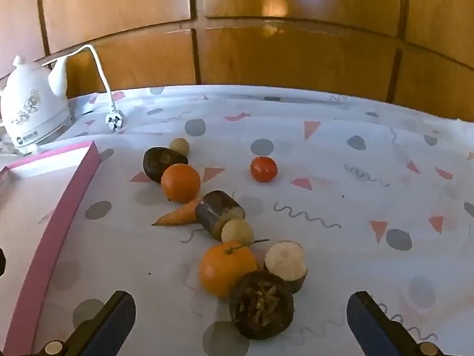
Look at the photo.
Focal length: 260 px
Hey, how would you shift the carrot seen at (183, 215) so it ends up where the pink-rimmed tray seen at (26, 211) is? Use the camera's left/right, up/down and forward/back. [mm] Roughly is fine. Left 218 millimeters, up 5 millimeters, forward 14 millimeters.
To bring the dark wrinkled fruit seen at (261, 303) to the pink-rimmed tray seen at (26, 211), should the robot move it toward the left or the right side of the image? Left.
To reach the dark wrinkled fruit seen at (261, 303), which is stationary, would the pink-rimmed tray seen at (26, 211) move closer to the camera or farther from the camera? Closer.
